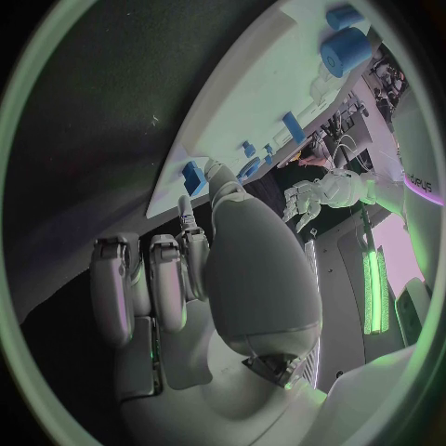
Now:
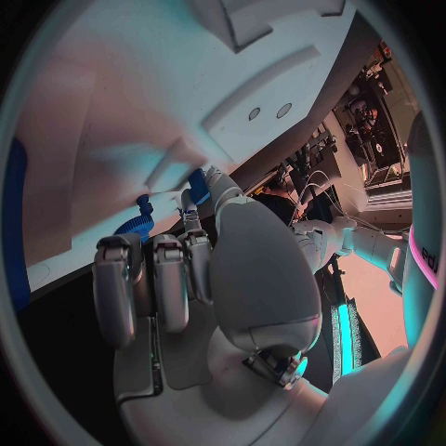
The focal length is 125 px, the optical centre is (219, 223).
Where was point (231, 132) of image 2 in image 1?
[304, 119]
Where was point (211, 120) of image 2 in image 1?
[300, 116]
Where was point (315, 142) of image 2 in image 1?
[345, 108]
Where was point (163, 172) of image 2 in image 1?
[282, 134]
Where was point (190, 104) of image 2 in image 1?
[298, 112]
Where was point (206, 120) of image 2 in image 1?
[299, 116]
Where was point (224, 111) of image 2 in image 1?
[305, 113]
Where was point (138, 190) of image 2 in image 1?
[268, 142]
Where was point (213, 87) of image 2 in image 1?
[304, 107]
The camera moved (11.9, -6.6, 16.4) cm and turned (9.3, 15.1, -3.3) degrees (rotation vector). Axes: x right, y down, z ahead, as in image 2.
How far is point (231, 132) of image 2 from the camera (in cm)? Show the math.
In image 1: (304, 119)
Lens distortion: too large to triangulate
Depth ≈ 10.2 cm
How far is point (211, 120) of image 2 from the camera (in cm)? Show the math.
In image 1: (300, 116)
Lens distortion: too large to triangulate
Depth ≈ 8.1 cm
